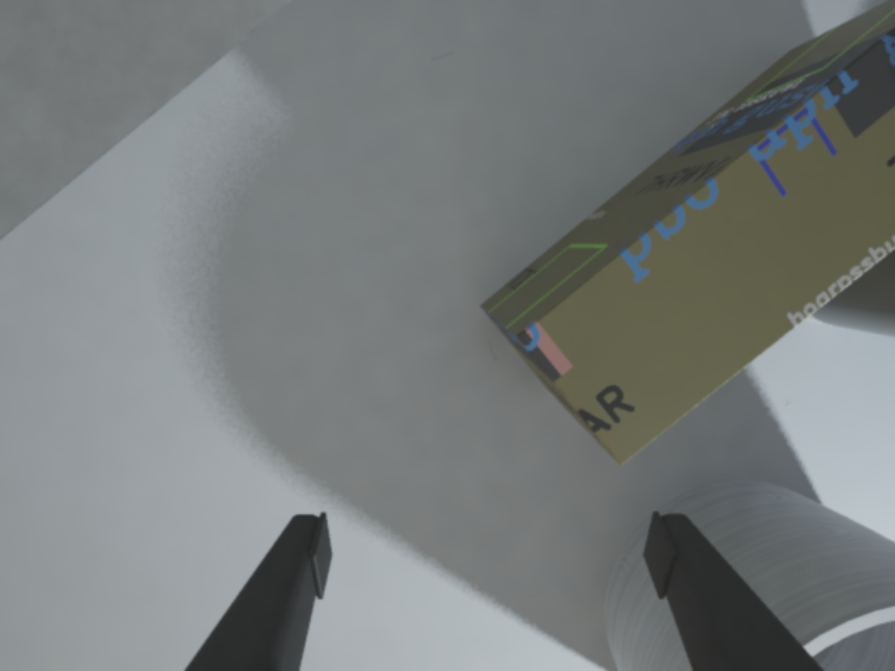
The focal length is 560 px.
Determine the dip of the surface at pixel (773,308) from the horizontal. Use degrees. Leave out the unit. 0
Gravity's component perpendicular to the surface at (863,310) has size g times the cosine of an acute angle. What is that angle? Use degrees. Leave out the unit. 90
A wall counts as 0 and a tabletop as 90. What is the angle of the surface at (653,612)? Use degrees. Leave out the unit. 3
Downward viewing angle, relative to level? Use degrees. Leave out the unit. 80
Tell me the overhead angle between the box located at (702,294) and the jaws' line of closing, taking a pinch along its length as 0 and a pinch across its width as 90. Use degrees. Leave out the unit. 39
